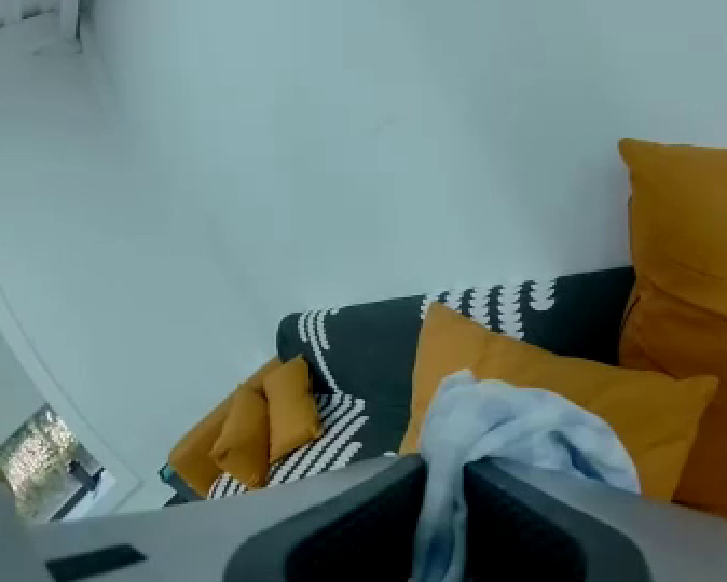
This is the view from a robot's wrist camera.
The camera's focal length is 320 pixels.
Pixel 266,95 — depth in m? No need to be exact. Reply in plain English.
=> About 0.79 metres from the camera.
At what distance from the camera does pixel 382,417 appear in m? No need to be exact. Reply in plain English.
=> Roughly 0.90 metres.
Depth order question: does pixel 374,143 come after pixel 206,479 going away from the camera? (yes/no)
=> no
In the actual world, pixel 697,257 is how far from pixel 382,417 in m? No need to be exact. Reply in plain English.
=> About 0.84 metres.
Which is at less depth: pixel 697,257 or pixel 175,307? Reply in plain English.
=> The nearer one is pixel 697,257.
what is distance of pixel 165,216 to the camera
(in m) No need to be exact. Reply in plain English.
=> Approximately 1.74 metres.
